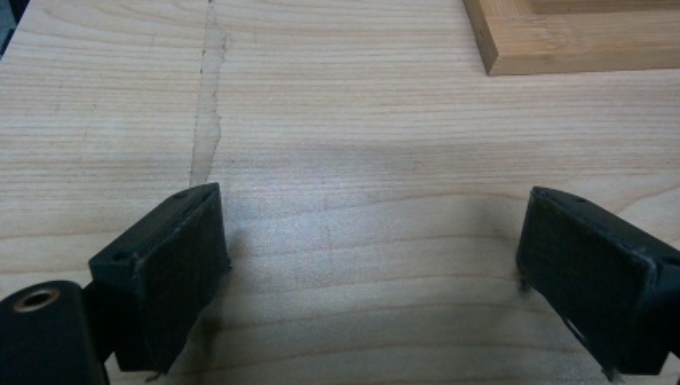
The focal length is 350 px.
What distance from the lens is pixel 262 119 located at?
12.1 centimetres

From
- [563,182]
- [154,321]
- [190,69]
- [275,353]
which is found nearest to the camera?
[154,321]

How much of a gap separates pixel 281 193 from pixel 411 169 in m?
0.04

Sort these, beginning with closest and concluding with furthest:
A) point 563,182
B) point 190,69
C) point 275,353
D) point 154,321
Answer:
point 154,321
point 275,353
point 563,182
point 190,69

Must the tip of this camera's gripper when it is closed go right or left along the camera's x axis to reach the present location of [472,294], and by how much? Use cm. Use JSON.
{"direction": "right", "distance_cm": 2.7}

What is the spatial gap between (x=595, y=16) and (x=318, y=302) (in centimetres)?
14.6

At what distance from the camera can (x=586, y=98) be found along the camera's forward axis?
12.7 cm

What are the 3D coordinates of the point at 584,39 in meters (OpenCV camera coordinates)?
(0.089, -0.056, 0.126)

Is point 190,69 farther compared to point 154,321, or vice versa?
point 190,69

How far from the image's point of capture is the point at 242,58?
13.4 cm

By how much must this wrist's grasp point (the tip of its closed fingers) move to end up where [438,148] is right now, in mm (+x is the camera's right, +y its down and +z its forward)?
(23, -22, 3)

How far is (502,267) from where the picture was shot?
99 mm

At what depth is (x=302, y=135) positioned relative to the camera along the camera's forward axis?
4.66 inches

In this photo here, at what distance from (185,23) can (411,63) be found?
0.09 m

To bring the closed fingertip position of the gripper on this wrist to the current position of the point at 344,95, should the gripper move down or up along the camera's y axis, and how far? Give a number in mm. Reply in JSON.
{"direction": "up", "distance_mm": 43}

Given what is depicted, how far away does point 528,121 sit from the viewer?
122 millimetres

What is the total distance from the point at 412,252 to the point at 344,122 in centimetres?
5.0

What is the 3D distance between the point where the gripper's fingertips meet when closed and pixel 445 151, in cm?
3.3

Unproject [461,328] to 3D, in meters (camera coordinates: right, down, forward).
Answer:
(0.032, 0.036, 0.092)

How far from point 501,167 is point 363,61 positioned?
0.210ft

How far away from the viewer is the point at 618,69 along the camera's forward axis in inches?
5.22

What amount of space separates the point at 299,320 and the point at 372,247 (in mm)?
28

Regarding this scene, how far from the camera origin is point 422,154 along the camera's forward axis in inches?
4.55

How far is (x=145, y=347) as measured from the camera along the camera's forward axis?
0.06 meters

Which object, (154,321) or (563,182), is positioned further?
(563,182)

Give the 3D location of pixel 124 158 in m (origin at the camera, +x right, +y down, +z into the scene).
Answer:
(-0.071, -0.011, 0.114)

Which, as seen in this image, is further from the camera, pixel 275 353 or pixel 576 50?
pixel 576 50
